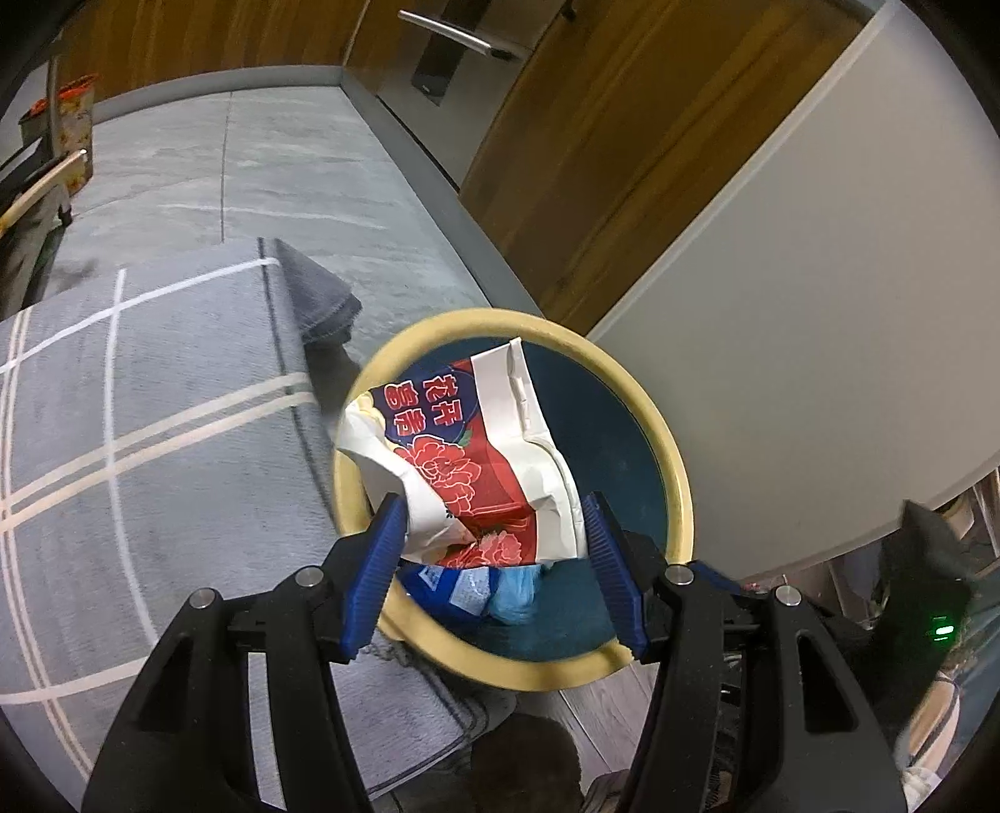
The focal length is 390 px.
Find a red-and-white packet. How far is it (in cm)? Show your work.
Location: (456, 438)
Edge pixels: (425, 375), (491, 565)
Apparent span = sqrt((491 - 425)^2 + (565 - 375)^2) = 201 px
Real span: about 7.0 cm
Distance = focal length * real span / apparent span = 390 * 7.0 / 201 = 13.6 cm
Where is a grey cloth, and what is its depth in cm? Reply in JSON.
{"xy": [164, 444], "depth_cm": 16.5}
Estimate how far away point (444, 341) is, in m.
0.257
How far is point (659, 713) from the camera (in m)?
0.040
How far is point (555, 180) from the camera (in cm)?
47.3
